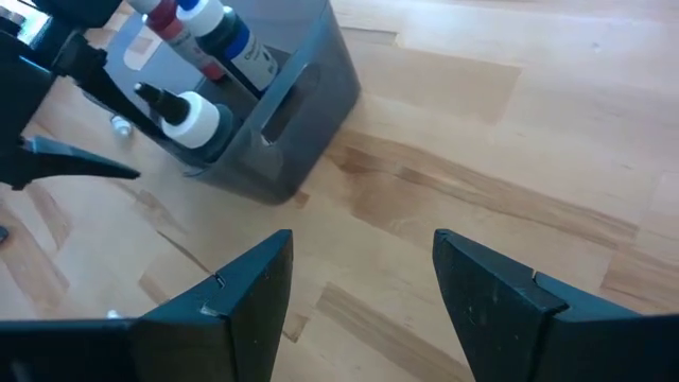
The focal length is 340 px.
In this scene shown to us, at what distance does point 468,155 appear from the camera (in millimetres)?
212

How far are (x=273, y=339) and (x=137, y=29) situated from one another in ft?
0.998

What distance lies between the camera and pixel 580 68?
7.94 inches

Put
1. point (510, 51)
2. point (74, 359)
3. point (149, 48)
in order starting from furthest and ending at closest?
1. point (149, 48)
2. point (510, 51)
3. point (74, 359)

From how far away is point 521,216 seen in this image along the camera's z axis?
0.188 metres

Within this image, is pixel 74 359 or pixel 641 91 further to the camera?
pixel 641 91

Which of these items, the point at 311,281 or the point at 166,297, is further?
the point at 166,297

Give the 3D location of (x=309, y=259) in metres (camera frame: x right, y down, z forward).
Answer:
(-0.020, 0.047, 0.232)

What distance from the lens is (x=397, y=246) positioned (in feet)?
0.691

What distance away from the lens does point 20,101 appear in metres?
0.206

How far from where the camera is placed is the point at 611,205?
172mm

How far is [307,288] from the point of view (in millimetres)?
225

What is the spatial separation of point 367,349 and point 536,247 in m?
0.108

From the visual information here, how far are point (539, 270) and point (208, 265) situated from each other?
0.731ft

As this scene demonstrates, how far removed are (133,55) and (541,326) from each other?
1.141ft

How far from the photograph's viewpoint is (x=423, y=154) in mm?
224

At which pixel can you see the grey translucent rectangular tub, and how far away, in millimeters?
(278, 111), 189 millimeters

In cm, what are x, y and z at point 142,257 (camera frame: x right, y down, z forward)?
(-17.0, 5.9, 29.7)
